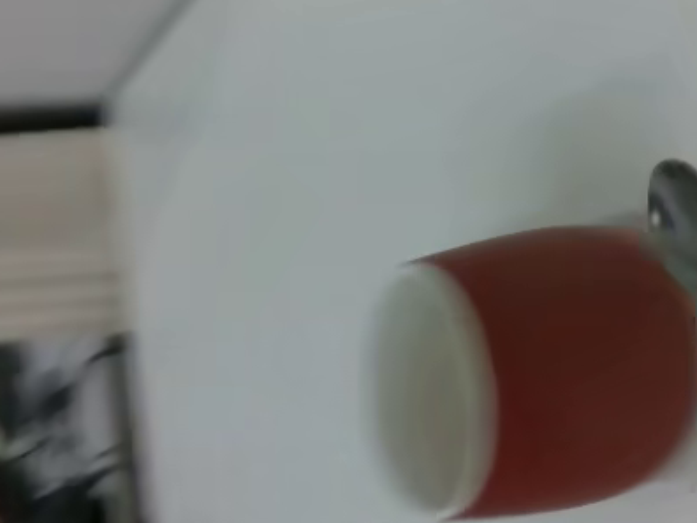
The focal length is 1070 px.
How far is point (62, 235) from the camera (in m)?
0.880
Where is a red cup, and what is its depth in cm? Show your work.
Position in the image: (534, 358)
Edge pixels: (516, 234), (554, 508)
Apparent size = √((554 − 516)² + (508 − 234)²) = 277 px
True size ≈ 8.6 cm
Depth = focal length × true size ÷ apparent size = 1070 × 8.6 ÷ 277 = 33.2 cm
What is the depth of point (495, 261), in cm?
32.5
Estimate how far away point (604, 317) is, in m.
0.325
